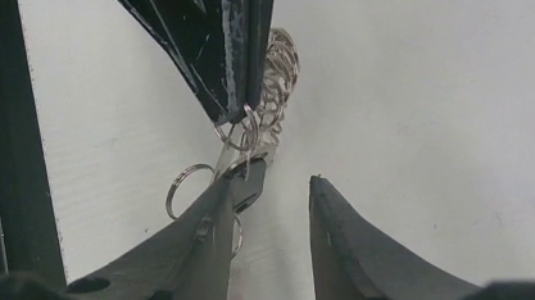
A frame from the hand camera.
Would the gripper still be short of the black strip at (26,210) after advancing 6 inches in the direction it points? nope
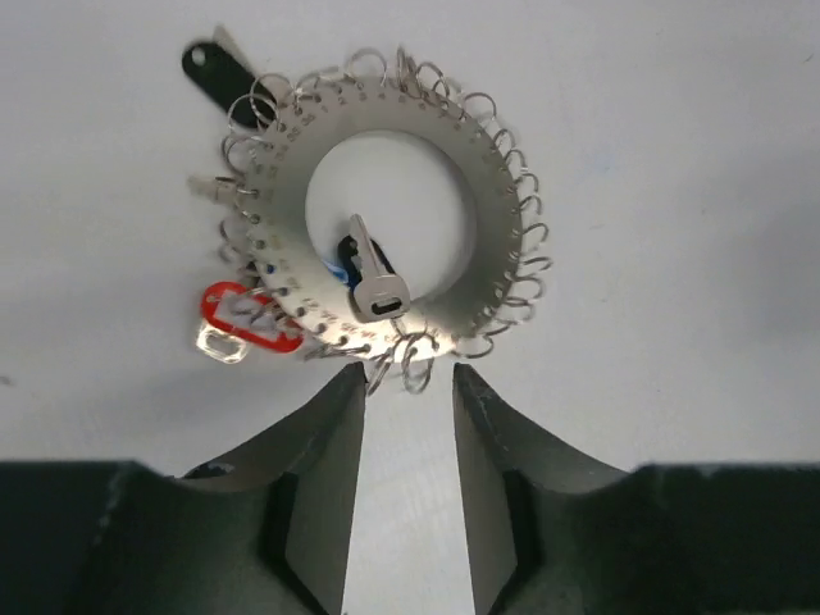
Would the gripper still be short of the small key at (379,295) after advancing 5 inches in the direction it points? nope
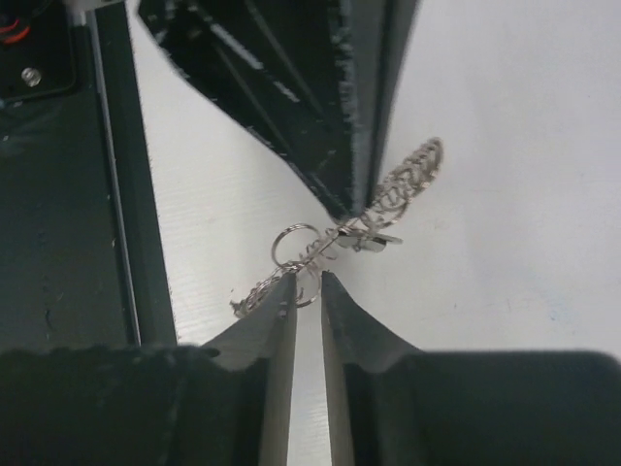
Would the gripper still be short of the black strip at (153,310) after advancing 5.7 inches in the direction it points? nope
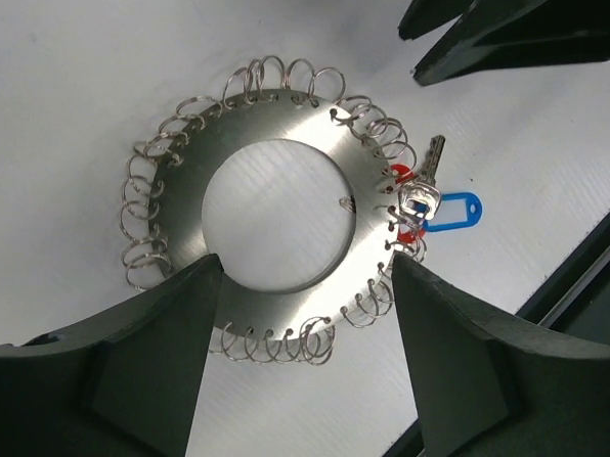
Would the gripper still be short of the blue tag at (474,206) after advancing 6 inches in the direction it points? nope
